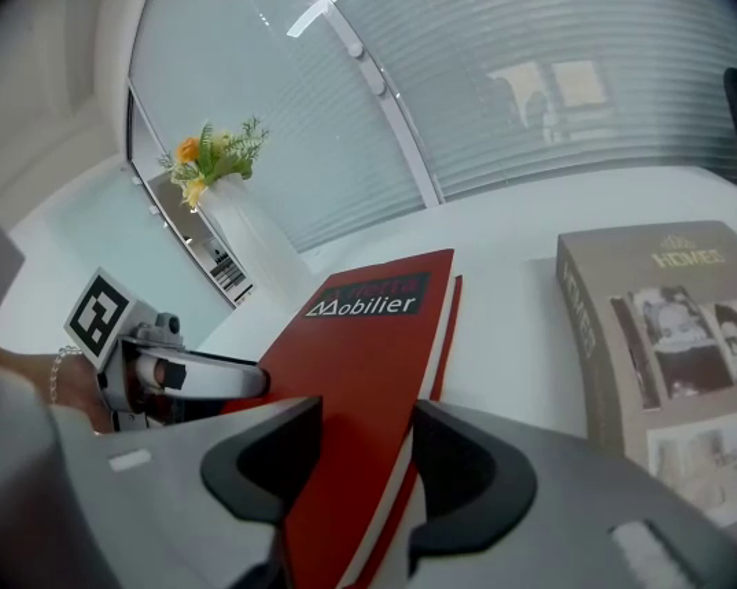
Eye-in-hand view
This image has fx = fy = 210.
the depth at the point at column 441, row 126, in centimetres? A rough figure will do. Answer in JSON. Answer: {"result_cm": 35}
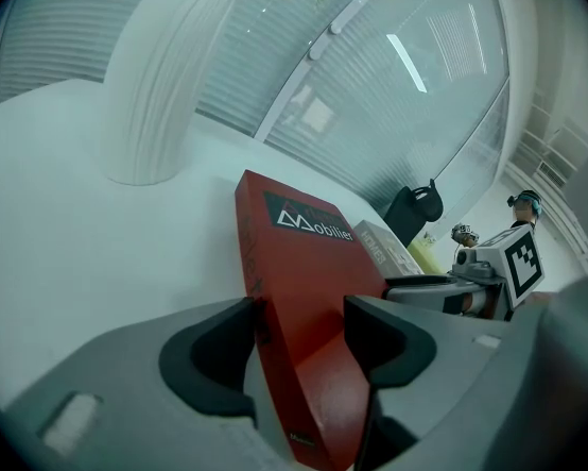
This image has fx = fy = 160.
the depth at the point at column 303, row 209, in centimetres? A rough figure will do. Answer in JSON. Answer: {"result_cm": 15}
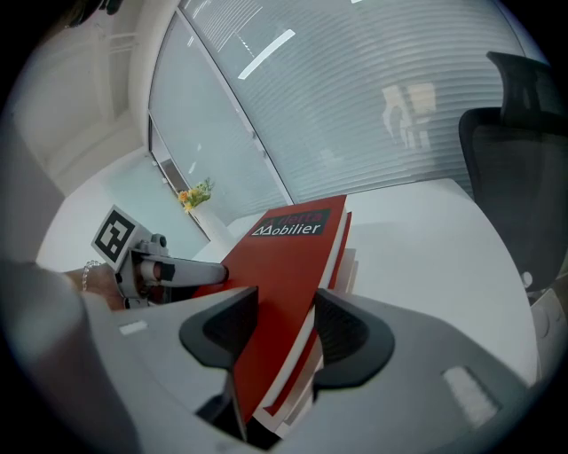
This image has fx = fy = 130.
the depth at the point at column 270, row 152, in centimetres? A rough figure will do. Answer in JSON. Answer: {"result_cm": 55}
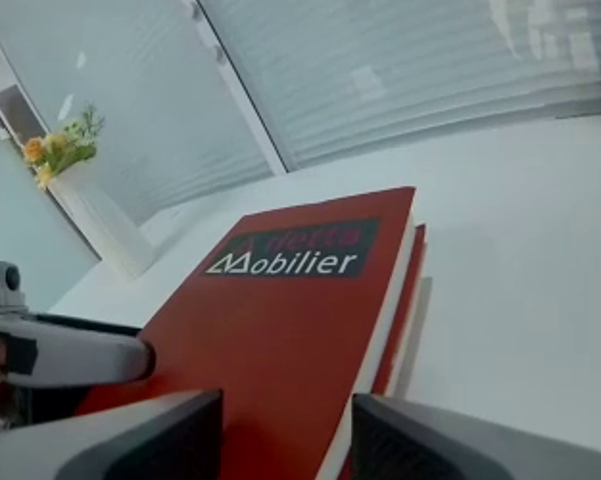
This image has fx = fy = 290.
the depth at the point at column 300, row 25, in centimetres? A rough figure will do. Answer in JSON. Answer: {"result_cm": 42}
